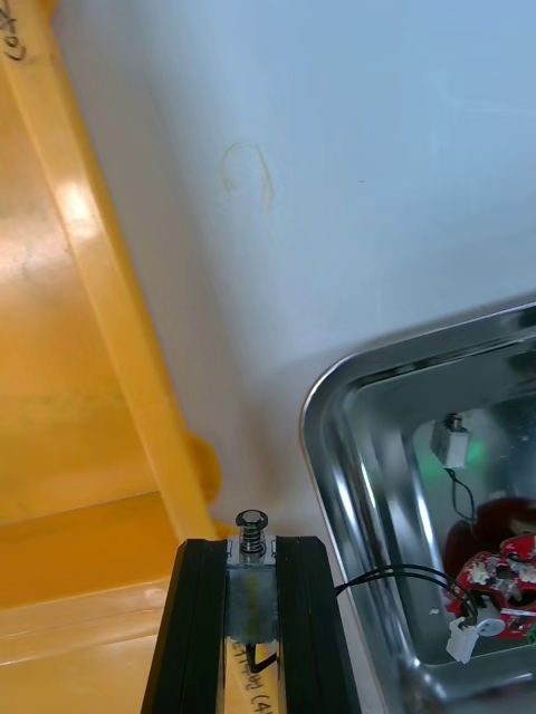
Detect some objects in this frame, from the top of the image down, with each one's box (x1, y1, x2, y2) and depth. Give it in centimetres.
yellow plastic bin: [0, 0, 220, 714]; 25.1 cm
red patterned object: [447, 534, 536, 639]; 24.6 cm

